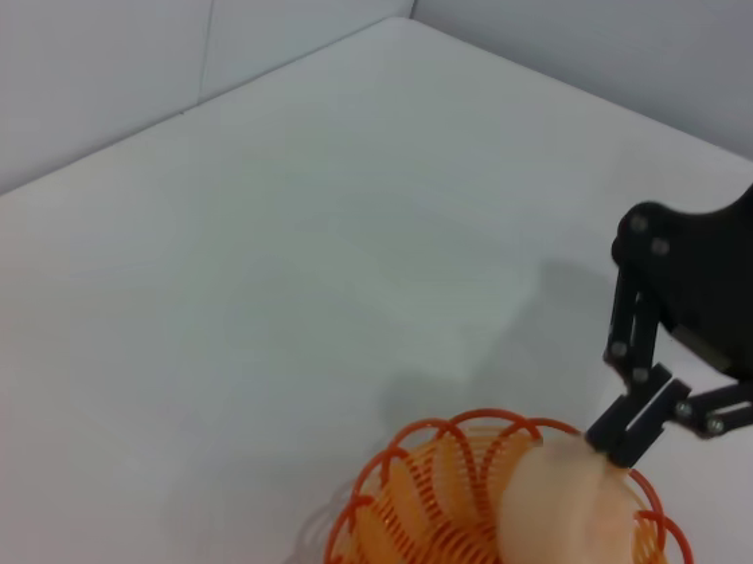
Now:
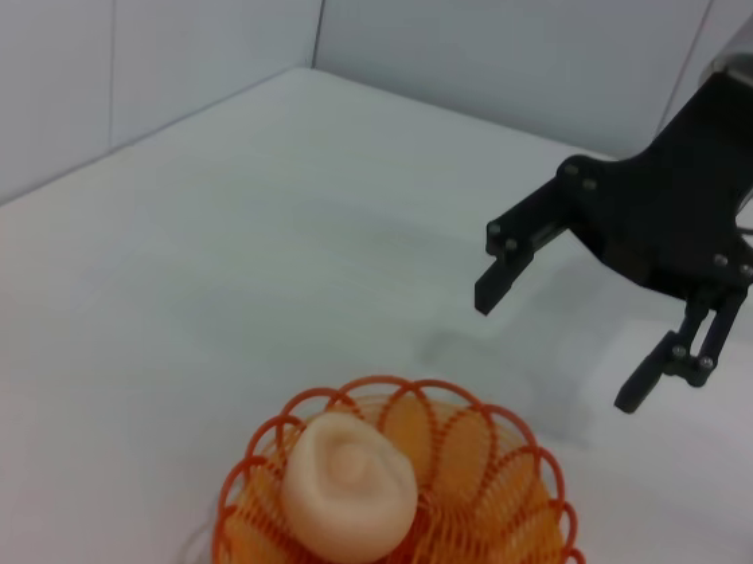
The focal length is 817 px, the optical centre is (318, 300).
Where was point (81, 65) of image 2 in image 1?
[185, 8]
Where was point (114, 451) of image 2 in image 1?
[200, 452]
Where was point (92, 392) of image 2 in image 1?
[178, 381]
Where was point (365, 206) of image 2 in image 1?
[464, 186]
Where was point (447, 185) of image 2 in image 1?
[551, 170]
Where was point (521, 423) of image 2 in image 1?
[647, 486]
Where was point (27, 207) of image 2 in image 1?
[116, 158]
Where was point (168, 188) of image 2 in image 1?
[261, 148]
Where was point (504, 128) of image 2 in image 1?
[614, 106]
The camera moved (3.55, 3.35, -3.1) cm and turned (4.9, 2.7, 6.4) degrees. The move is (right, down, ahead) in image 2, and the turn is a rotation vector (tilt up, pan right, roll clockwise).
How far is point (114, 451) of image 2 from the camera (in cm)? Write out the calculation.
In image 1: (200, 452)
Lens distortion: small
With the camera's turn undone = (200, 452) rotated by (-4.9, -2.7, -6.4) degrees = (180, 542)
Shift in y = 542 − 451 = 91 px
Pixels from centre = 542 − 300 = 242 px
Depth = (focal length × move down − pixels from centre × move ahead) / shift = (817 × 3.35 − 242 × (-3.1)) / 91 = (2736.95 − (-750.2)) / 91 = 3487.15 / 91 = 38.3 cm
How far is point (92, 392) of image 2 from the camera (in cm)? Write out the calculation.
In image 1: (178, 381)
Lens distortion: small
With the camera's turn undone = (178, 381) rotated by (-4.9, -2.7, -6.4) degrees = (150, 471)
Shift in y = 471 − 392 = 79 px
Pixels from centre = 471 − 300 = 171 px
Depth = (focal length × move down − pixels from centre × move ahead) / shift = (817 × 3.35 − 171 × (-3.1)) / 79 = (2736.95 − (-530.1)) / 79 = 3267.05 / 79 = 41.4 cm
